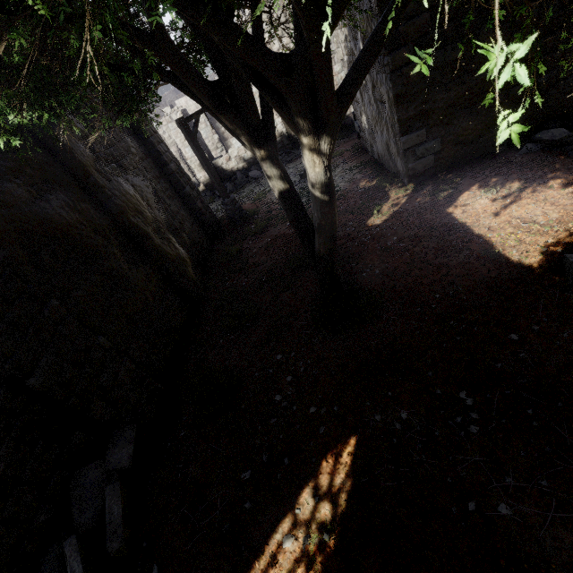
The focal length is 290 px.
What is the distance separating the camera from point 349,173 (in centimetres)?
1250

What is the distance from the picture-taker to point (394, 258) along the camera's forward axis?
7070mm

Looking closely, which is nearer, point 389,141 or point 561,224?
point 561,224

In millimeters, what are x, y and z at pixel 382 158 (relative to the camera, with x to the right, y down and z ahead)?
(3750, -5006, 11164)

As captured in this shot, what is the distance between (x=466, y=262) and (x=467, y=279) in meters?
0.54

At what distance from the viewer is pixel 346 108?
3572 mm

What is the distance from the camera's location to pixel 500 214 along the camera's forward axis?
661cm

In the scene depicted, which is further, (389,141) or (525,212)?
(389,141)

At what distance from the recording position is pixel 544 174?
7000 mm

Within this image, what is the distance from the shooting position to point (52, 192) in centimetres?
595

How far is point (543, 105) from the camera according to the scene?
26.7 ft

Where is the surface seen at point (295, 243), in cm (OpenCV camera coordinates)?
(29, -149, 982)

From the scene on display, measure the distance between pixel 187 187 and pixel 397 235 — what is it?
897 centimetres

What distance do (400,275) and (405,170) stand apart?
4.49m

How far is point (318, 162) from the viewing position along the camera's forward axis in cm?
396

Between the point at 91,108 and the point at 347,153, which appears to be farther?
the point at 347,153

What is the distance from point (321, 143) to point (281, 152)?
1647 cm

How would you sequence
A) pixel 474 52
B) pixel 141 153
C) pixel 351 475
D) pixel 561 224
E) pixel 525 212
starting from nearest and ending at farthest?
pixel 351 475
pixel 561 224
pixel 525 212
pixel 474 52
pixel 141 153

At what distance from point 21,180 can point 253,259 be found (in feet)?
20.7

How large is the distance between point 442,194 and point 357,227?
2.48 meters

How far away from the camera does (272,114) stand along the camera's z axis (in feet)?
15.1

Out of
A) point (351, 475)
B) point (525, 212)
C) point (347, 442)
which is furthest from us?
point (525, 212)

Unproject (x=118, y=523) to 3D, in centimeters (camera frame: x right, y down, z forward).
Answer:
(-231, 326, 394)
